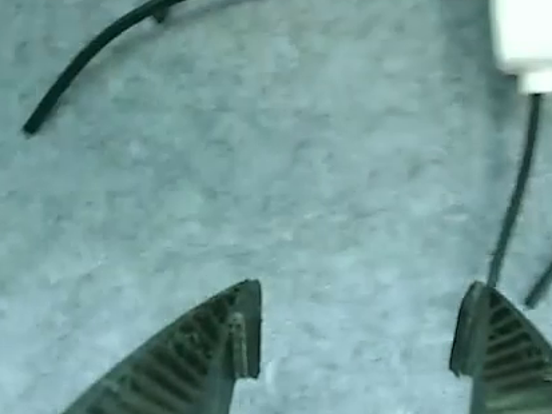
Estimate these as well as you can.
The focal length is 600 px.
Can you tell how far the surface at (x=419, y=16) is from the camera?
(A) 377 millimeters
(B) 94 millimeters
(C) 188 millimeters
(C)
How far is the surface at (x=83, y=59) from where the picture was taken?
(A) 205 millimeters
(B) 1802 millimeters
(C) 423 millimeters
(D) 873 millimeters
(A)
how far away is the surface at (x=92, y=357) from the camera in this shot
(A) 210 millimeters
(B) 339 millimeters
(C) 549 millimeters
(D) 888 millimeters
(A)
From this vantage point, how far off is the surface at (x=16, y=277)?
(A) 420 millimeters
(B) 214 millimeters
(B)
Depth to the surface at (x=388, y=139), please.
(A) 190 millimeters
(B) 322 millimeters
(C) 926 millimeters
(D) 546 millimeters
(A)
